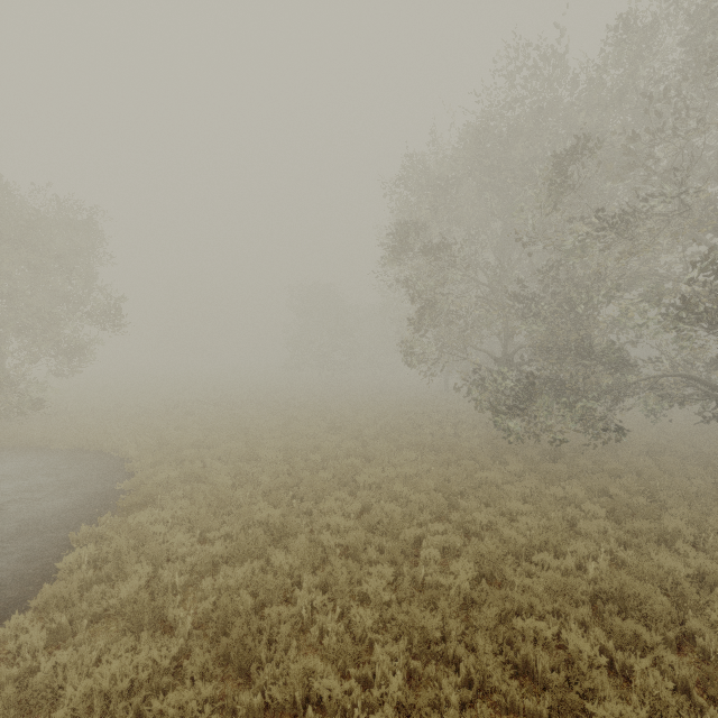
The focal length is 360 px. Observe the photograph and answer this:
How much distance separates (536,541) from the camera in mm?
7684

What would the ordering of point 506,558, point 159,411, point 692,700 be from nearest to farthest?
1. point 692,700
2. point 506,558
3. point 159,411

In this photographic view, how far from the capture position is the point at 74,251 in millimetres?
18328

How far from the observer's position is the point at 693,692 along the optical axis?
4637 millimetres

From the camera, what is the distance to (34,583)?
6664mm

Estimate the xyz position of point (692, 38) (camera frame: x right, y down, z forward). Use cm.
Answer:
(930, -893, 1001)

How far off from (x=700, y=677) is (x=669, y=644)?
774mm

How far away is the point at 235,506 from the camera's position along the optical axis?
9523mm

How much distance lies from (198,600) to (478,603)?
15.9 ft

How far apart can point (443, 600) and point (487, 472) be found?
6648 millimetres

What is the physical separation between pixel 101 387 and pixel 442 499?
33.2 m

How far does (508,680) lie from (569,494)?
7424mm

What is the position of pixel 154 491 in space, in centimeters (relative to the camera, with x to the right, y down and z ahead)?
(-561, 364, 984)

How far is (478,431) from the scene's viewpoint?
59.6 ft

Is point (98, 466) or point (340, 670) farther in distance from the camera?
point (98, 466)

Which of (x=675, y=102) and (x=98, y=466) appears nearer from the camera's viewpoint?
(x=675, y=102)

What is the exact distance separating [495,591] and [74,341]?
804 inches

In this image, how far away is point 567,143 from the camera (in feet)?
42.1

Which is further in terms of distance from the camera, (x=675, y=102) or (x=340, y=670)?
(x=675, y=102)

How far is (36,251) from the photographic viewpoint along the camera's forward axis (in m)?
15.6

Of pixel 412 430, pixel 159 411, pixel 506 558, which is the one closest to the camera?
pixel 506 558
